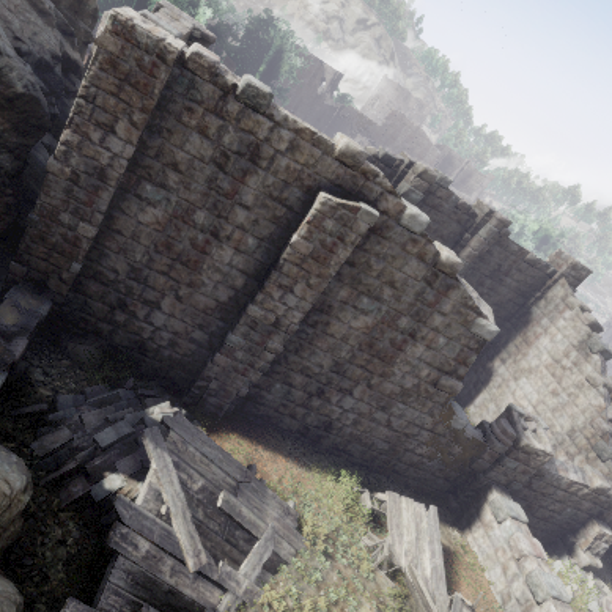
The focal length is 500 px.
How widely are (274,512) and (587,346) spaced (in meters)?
15.8

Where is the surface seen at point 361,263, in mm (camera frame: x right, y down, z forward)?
(1264, -1015, 11928)

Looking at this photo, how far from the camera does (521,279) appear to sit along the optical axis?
23828 millimetres

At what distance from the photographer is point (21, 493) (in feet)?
25.0

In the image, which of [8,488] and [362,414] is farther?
[362,414]

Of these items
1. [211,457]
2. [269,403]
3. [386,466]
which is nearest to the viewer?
[211,457]

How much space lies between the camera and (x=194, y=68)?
930 centimetres

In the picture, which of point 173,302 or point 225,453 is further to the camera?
point 173,302

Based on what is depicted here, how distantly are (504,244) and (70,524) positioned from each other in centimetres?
2026

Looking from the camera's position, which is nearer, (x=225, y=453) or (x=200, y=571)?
(x=200, y=571)

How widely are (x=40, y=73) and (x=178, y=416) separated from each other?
10.1 metres

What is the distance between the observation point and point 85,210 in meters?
10.3

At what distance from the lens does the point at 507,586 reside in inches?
552

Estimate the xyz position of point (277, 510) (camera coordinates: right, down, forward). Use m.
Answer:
(-0.66, 4.49, 11.17)

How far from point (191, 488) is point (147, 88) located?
752cm

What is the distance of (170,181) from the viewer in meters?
10.4

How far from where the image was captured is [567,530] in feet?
59.8

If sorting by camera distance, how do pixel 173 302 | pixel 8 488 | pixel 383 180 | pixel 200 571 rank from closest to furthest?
pixel 8 488 < pixel 200 571 < pixel 383 180 < pixel 173 302

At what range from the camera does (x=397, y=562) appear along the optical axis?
40.9 feet

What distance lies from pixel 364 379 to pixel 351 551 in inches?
165

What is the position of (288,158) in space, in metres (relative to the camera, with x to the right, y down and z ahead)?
(-0.39, -3.10, 10.44)

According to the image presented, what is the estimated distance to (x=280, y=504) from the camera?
11339 mm

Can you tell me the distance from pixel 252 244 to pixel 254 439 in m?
5.40
